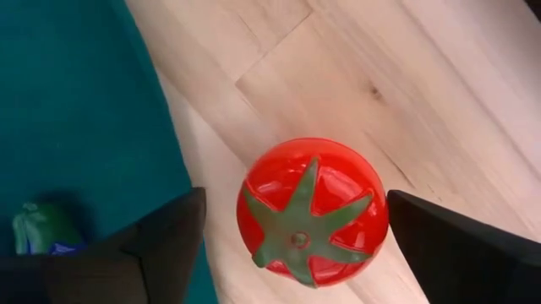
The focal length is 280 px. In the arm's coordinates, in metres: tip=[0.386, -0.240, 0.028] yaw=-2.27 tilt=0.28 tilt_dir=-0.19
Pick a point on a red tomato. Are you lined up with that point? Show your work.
Red tomato: at (313, 218)
Going straight down, the gripper lands at: (294, 201)
Error right in the image ≈ 0.006 m
Error up in the image ≈ 0.000 m
Image right, in the arm's axes = (cos(yaw), sin(yaw)) = (cos(-2.27), sin(-2.27)) = (-0.644, -0.765)
Image up, in the arm's axes = (-sin(yaw), cos(yaw)) = (0.765, -0.644)
Move = error right · image right + error up · image up = 0.006 · (-0.644, -0.765) + 0.000 · (0.765, -0.644) = (-0.004, -0.005) m
Goal = tip + move = (0.386, -0.240) + (-0.004, -0.005) = (0.382, -0.245) m
Length of the move = √((-0.004)² + (-0.005)²) = 0.006 m
Lined up (within 0.02 m)? 0.006 < 0.02, so yes
